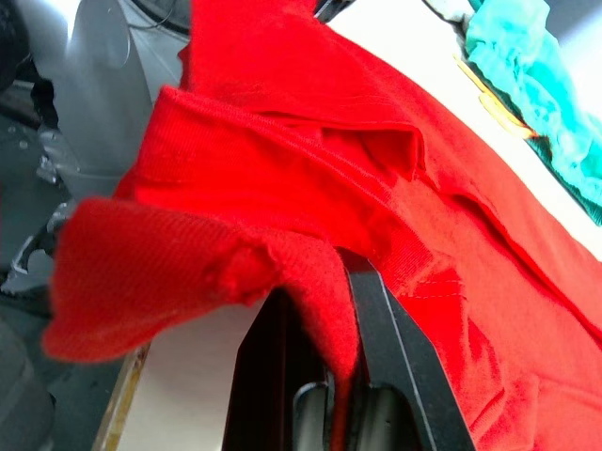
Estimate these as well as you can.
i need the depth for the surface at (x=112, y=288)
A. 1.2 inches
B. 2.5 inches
B
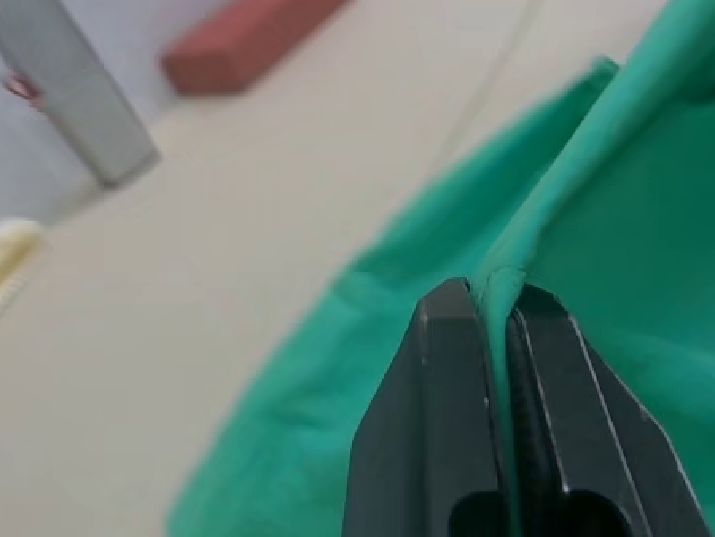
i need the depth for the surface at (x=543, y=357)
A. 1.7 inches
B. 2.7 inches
B
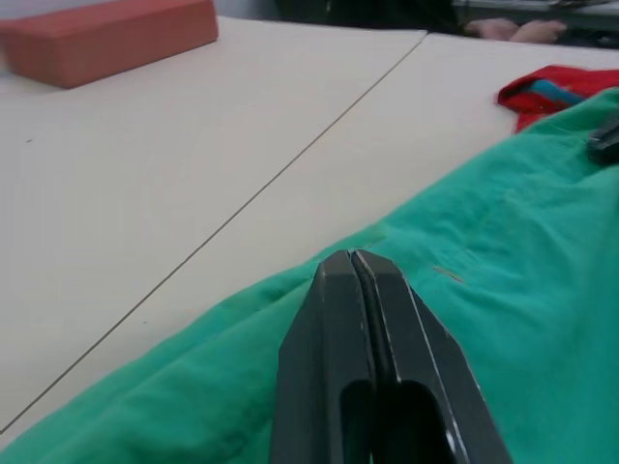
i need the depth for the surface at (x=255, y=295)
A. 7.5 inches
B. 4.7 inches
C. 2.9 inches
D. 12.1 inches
B
